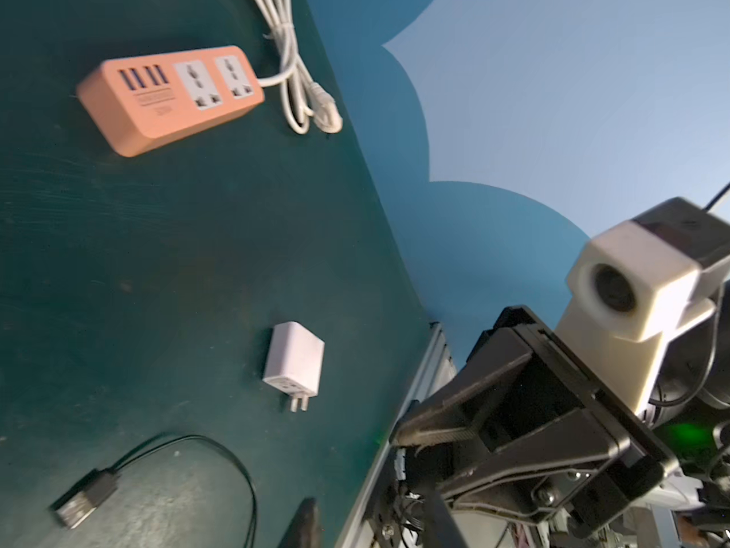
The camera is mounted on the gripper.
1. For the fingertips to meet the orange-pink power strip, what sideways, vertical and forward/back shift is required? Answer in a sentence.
From the current fingertip position, the orange-pink power strip is reached by moving 0.144 meters to the left, 0.074 meters up and 0.236 meters forward.
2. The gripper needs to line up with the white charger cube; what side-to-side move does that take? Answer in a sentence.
Measured sideways from the fingers, the position of the white charger cube is 0.067 meters to the left.
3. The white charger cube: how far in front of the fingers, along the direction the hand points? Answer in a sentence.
Looking down the gripper's axis, the fingertips are behind the white charger cube by 0.205 meters.
